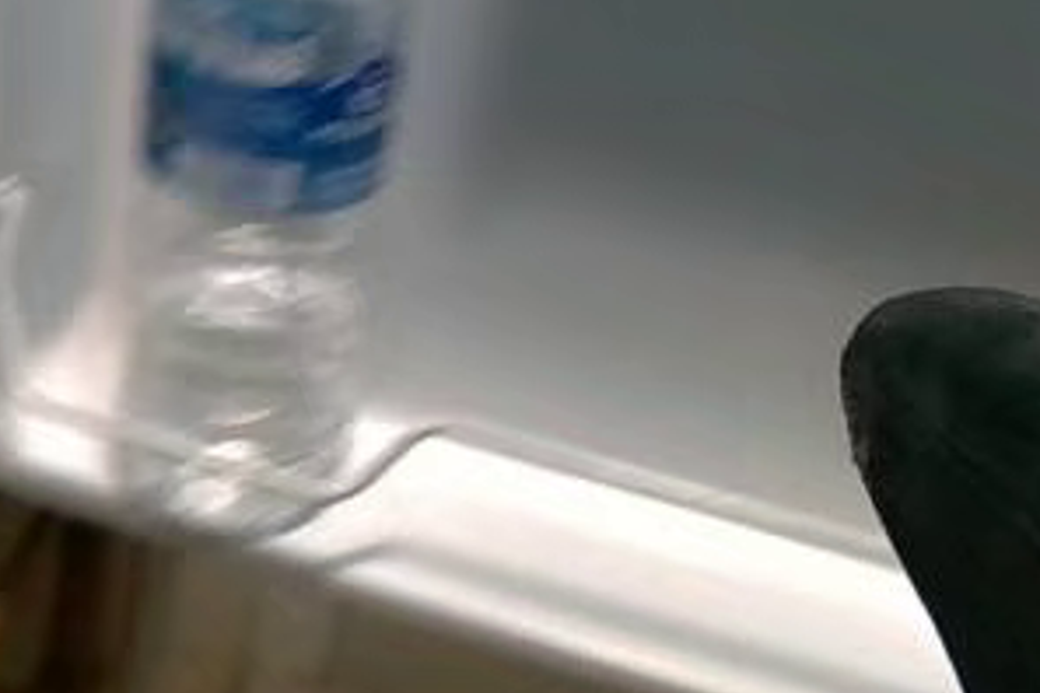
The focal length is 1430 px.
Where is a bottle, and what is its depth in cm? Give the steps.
Position in the image: (267, 239)
Opposite edges: (143, 93), (394, 117)
Apparent size = √((394 - 143)² + (117 - 93)²) = 252 px
Physical size ≈ 6.4 cm
Distance from the camera = focal length · physical size / apparent size = 1430 · 6.4 / 252 = 36.3 cm
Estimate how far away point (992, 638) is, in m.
0.083
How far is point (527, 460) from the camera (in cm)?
43.1
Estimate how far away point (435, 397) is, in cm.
42.9
